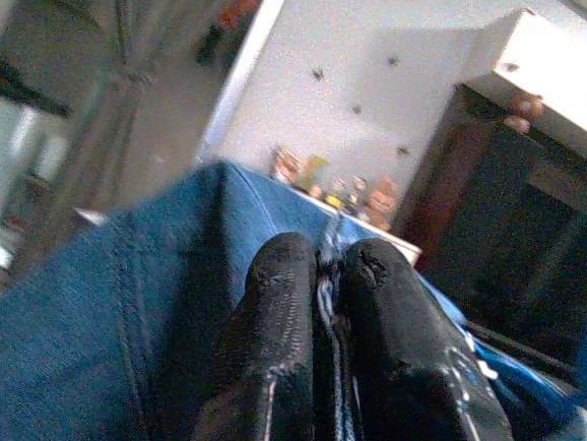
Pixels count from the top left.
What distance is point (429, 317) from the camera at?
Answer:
6.3 centimeters
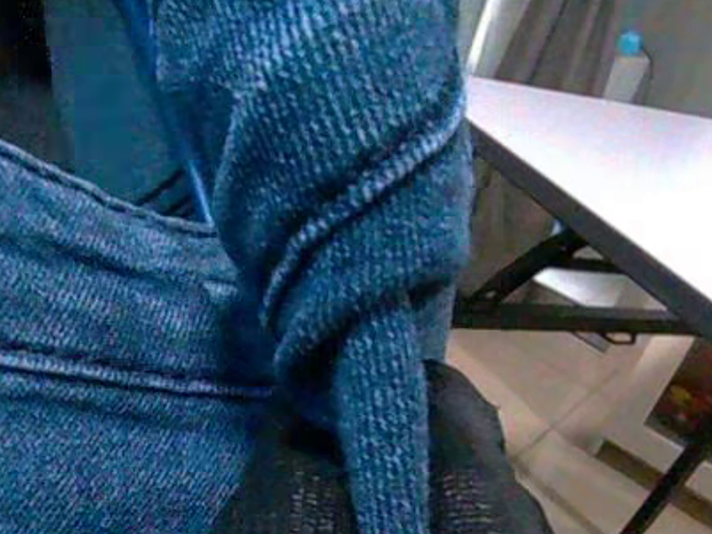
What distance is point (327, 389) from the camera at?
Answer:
6.6 centimeters
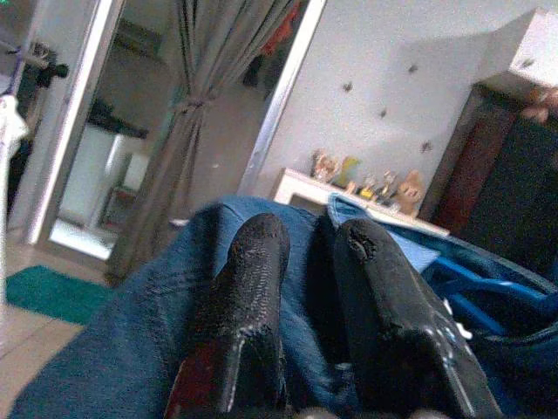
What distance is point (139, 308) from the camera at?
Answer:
13.2 centimeters
